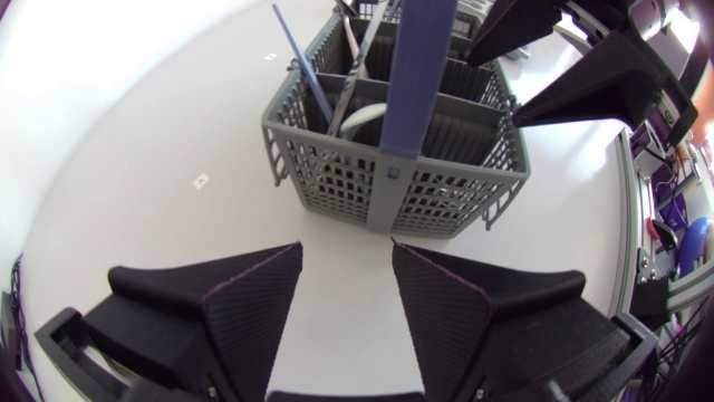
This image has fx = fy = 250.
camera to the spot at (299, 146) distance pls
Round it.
Close to 6 in.
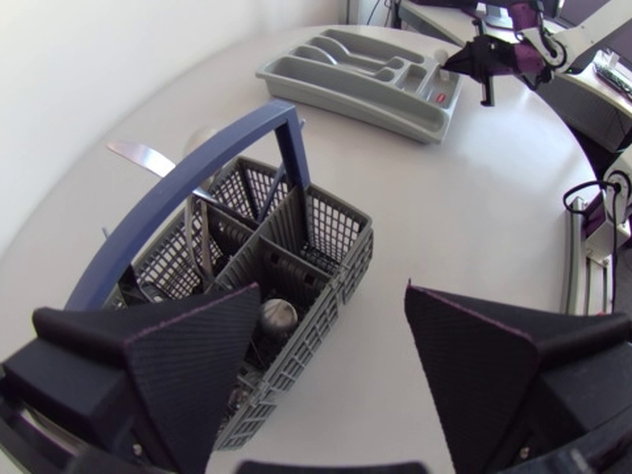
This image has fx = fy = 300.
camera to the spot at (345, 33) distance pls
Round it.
Close to 23 in.
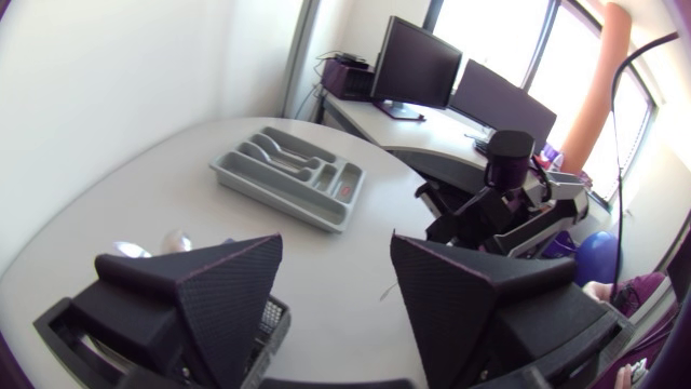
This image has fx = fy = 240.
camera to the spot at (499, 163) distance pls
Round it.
Close to 10 in.
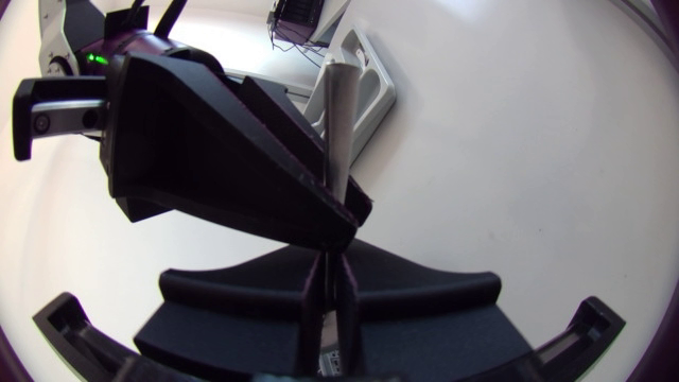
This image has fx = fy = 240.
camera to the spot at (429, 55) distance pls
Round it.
Close to 10 in.
